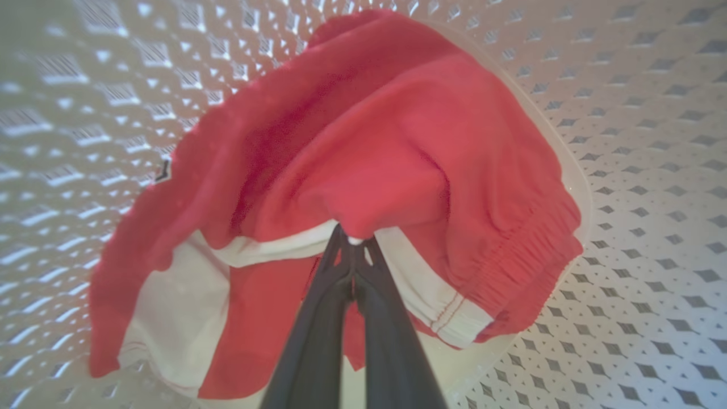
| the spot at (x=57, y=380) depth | 0.11 m |
